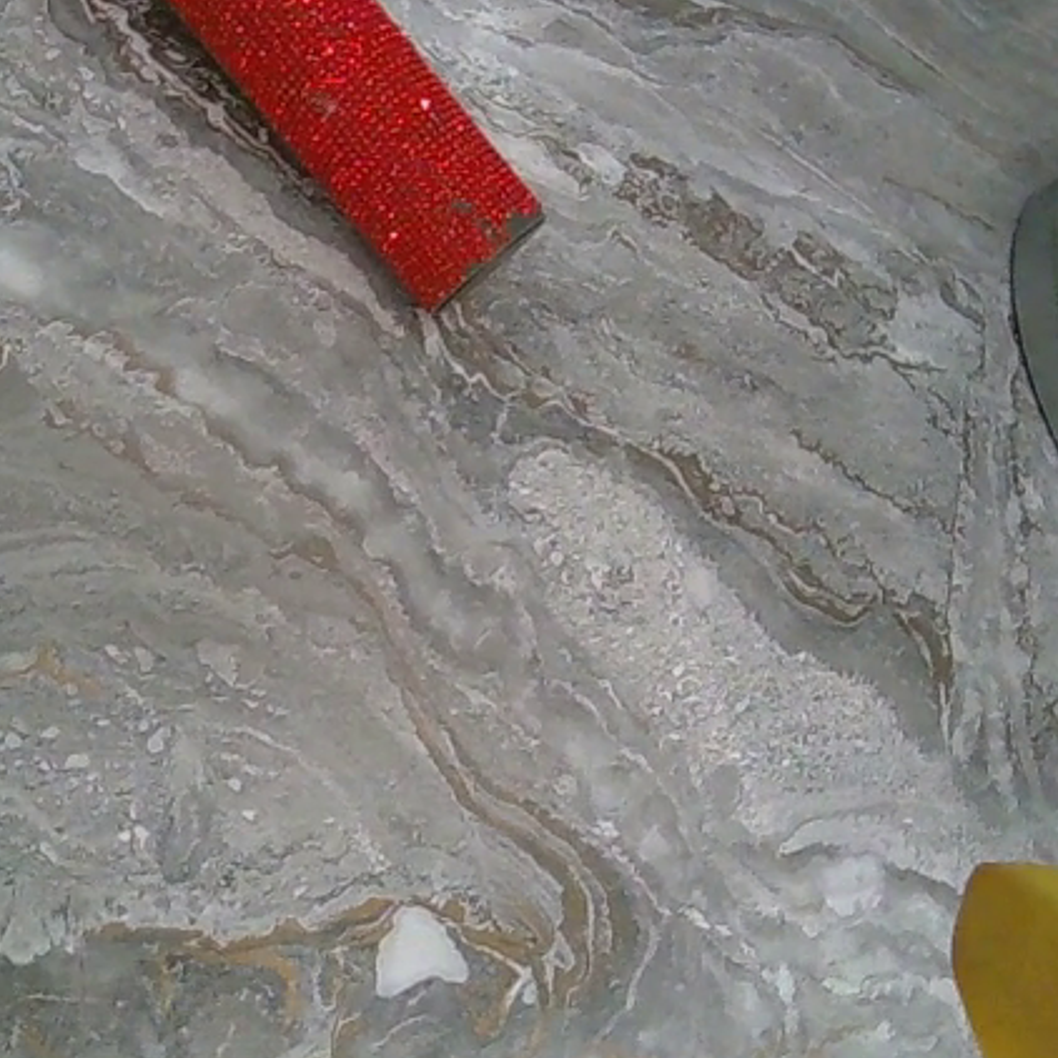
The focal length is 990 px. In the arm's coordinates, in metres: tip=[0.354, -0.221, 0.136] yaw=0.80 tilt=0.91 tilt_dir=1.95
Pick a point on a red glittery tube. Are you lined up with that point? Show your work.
Red glittery tube: pixel (334, 76)
Spot straight below the gripper: (177, 922)
Error right in the picture ≈ 0.010 m
Error up in the picture ≈ 0.183 m
Picture right, in the arm's axes = (cos(yaw), sin(yaw)) = (cos(0.80), sin(0.80)) = (0.697, 0.717)
Picture up, in the arm's axes = (-sin(yaw), cos(yaw)) = (-0.717, 0.697)
Move = error right × picture right + error up × picture up = 0.010 × (0.697, 0.717) + 0.183 × (-0.717, 0.697) = (-0.124, 0.135) m
New position = tip + move = (0.354, -0.221) + (-0.124, 0.135) = (0.230, -0.086) m
Distance to move = √((-0.124)² + 0.135²) = 0.183 m
Lined up (within 0.02 m)? 0.183 ≥ 0.02, so no
